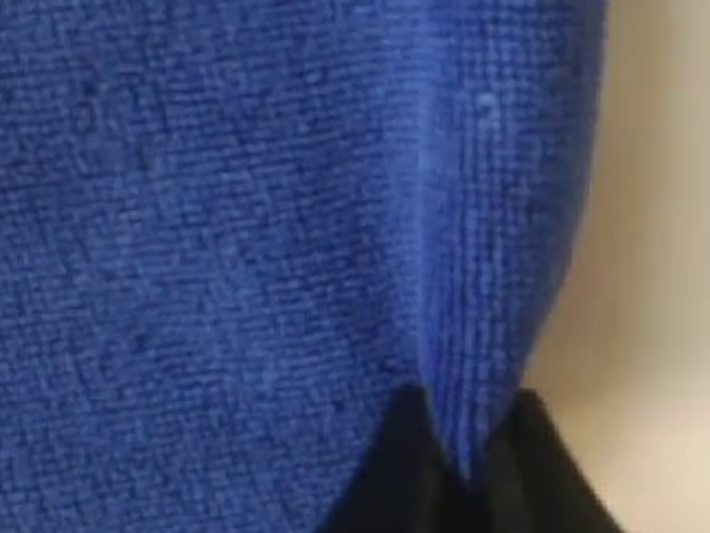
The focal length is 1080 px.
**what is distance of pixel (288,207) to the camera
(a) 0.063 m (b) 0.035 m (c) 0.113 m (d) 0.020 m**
(c)

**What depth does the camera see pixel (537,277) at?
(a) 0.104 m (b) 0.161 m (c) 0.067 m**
(a)

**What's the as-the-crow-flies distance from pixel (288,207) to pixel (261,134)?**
0.008 m

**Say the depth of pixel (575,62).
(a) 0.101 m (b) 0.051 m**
(a)

